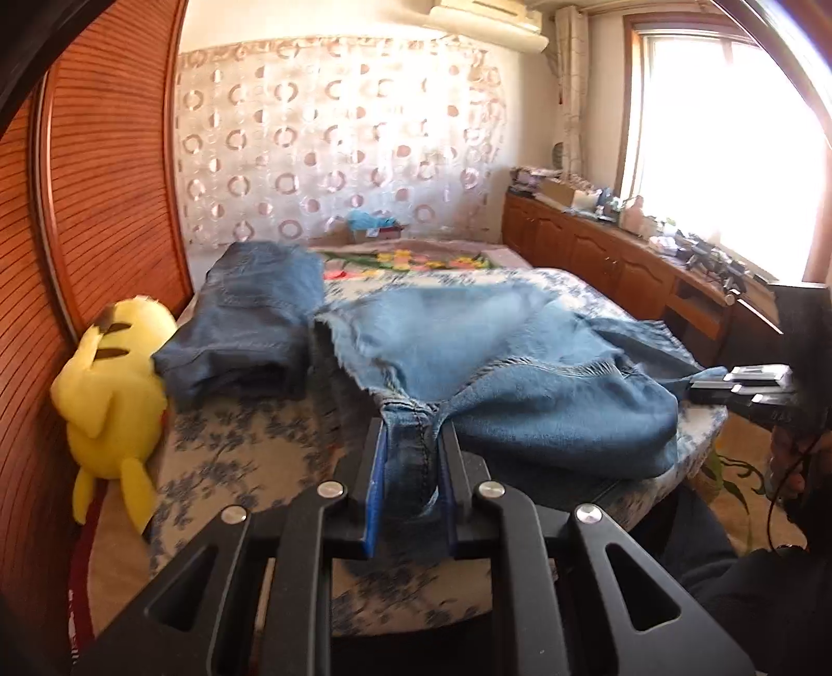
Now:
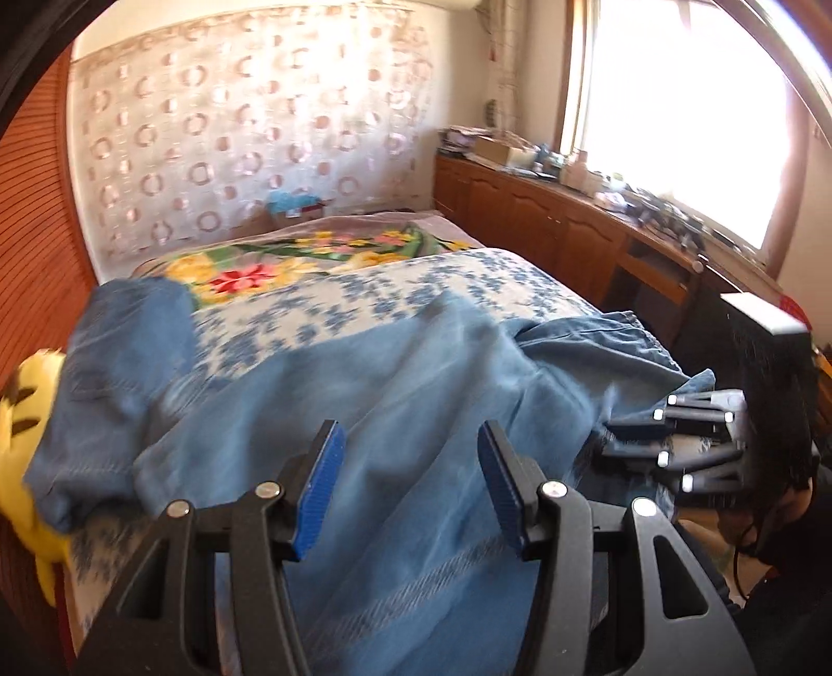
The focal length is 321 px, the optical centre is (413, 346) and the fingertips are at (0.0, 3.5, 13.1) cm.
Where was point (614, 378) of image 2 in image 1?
[642, 362]
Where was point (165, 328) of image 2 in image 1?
[309, 278]
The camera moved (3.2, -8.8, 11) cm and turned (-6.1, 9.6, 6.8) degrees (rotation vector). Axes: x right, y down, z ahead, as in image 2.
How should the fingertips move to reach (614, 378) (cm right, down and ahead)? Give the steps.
Same point in image 1: (642, 362)
Lens distortion: too large to triangulate
Depth by eye ≈ 29.1 cm
Right of the camera ≈ 21.4 cm
Down from the camera ≈ 3.5 cm
From the fingertips = (right, down, depth) − fingertips = (21.4, 3.5, 29.1) − (0.0, 3.5, 13.1) = (21.4, 0.0, 16.0) cm
Between the fingers? no
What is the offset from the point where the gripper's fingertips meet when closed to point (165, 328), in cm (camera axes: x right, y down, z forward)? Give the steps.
Same point in image 1: (309, 278)
Lens distortion: large, but it has little effect on this depth
Corrected for the turn = (309, 278) rotated by (6.1, -9.6, -6.8) degrees = (231, 252)
Disparity in y = 252 − 328 = -76 px
Pixels from centre = 252 − 346 = -94 px
Depth = (focal length × move down − pixels from centre × move ahead) ÷ disparity = (321 × (-8.8) − (-94) × 11) ÷ (-76) = (-2824.8 − (-1034)) ÷ (-76) = -1790.8 ÷ (-76) = 23.6 cm
Right of the camera ≈ -23.4 cm
Down from the camera ≈ -1.6 cm
From the fingertips = (right, down, depth) − fingertips = (-23.4, -1.6, 23.6) − (0.0, 3.5, 13.1) = (-23.4, -5.1, 10.5) cm
Between the fingers? no
